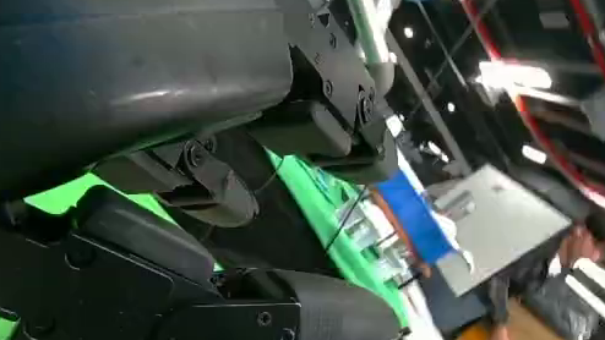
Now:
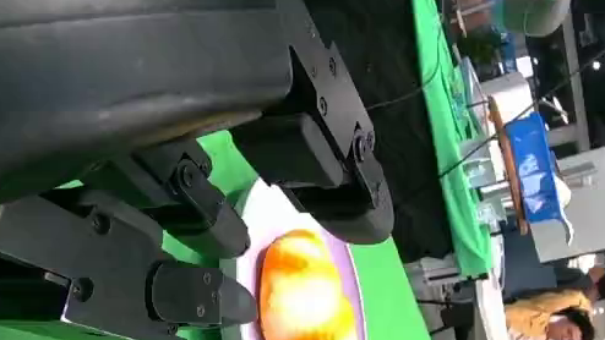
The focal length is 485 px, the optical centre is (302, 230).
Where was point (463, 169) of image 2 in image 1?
[346, 234]
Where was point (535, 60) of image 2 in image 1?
[402, 116]
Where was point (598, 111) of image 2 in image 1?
[469, 144]
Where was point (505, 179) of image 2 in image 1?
[394, 231]
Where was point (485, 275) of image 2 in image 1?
[408, 329]
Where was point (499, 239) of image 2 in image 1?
[414, 287]
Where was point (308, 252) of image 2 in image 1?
out of view
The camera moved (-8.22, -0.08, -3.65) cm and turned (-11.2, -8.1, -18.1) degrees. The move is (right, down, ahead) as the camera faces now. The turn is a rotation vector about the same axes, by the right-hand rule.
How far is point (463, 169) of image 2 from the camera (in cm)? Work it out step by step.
In image 1: (346, 234)
Lens distortion: small
Corrected for the turn = (346, 234) rotated by (11.2, 8.1, 18.1) degrees = (428, 164)
Parallax in x = 428 − 463 = -35 px
Pixels from centre = 428 − 302 = 126 px
Depth = (focal length × move right − pixels from centre × move ahead) / parallax = (485 × (-8.22) − 126 × (-3.65)) / (-35) = (-3986.7 − (-459.9)) / (-35) = -3526.8 / (-35) = 100.8 cm
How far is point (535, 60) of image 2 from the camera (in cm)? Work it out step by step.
In image 1: (402, 116)
Lens distortion: small
Corrected for the turn = (402, 116) rotated by (11.2, 8.1, 18.1) degrees = (535, 57)
Parallax in y = 57 − 60 = -3 px, too small to triangulate
Depth by eye ≈ 512.7 cm
